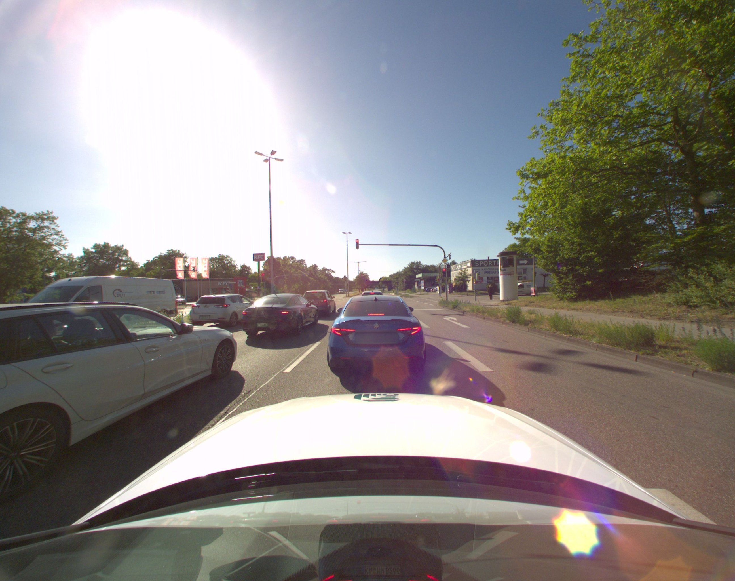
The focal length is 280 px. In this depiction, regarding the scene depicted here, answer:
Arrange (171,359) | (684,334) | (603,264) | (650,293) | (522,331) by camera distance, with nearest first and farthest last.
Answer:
(171,359)
(684,334)
(522,331)
(650,293)
(603,264)

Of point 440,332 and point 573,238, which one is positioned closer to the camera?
point 440,332

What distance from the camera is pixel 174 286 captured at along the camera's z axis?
16.4m

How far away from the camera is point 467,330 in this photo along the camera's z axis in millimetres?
10311

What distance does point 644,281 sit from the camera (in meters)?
11.7

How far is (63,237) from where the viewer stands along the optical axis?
22.6 metres

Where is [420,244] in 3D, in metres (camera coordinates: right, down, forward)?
(4.27, -3.95, 24.81)

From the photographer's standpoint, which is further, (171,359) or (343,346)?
(343,346)

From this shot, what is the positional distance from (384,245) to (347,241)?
38.1 m

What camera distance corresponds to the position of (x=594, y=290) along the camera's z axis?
1426 cm

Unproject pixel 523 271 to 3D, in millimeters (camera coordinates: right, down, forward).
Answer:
(30040, -3384, 54818)

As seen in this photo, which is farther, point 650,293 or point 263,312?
point 650,293

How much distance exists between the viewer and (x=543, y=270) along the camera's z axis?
16.3m

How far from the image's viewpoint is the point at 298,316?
963 centimetres

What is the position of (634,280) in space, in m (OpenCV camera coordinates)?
(12.60, -0.38, 13.23)

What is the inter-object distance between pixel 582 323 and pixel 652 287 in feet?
21.3

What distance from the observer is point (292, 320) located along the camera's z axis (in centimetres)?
887

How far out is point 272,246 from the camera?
26.2m

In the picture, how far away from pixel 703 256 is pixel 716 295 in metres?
1.71

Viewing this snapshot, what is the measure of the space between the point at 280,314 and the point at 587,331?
9.18 metres

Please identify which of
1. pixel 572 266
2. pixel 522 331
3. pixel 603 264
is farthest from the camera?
pixel 572 266

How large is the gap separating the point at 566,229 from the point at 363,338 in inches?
688

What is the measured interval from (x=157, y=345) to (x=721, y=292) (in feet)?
47.8
